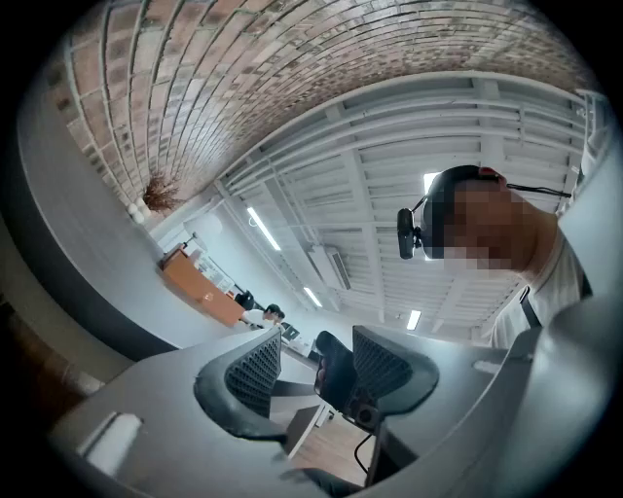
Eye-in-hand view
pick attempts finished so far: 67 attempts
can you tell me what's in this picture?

it's a fisheye view of a room with a brick surface along one side, a white beamed ceiling, a person with a blurred face wearing a head-mounted device, someone else in the background, and dark gripper jaws at the bottom.

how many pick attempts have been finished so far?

67 pick attempts have been finished so far.

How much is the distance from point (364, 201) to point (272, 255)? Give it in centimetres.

~282 centimeters

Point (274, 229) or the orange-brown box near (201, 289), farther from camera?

It's point (274, 229).

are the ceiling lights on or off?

the ceiling lights are on.

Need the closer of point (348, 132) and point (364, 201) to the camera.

Point (348, 132) is closer.

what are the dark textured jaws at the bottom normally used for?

they're used for gripping and picking up objects.

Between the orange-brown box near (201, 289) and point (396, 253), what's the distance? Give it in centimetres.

The distance is about 275 centimeters.

